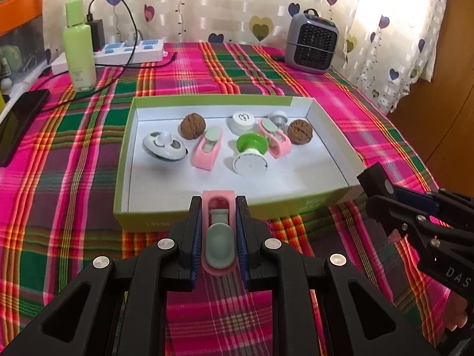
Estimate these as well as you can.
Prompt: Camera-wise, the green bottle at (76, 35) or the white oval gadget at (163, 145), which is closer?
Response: the white oval gadget

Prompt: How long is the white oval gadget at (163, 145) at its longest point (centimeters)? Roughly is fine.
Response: 4 centimeters

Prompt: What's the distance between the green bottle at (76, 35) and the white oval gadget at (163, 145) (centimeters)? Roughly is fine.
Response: 23 centimeters

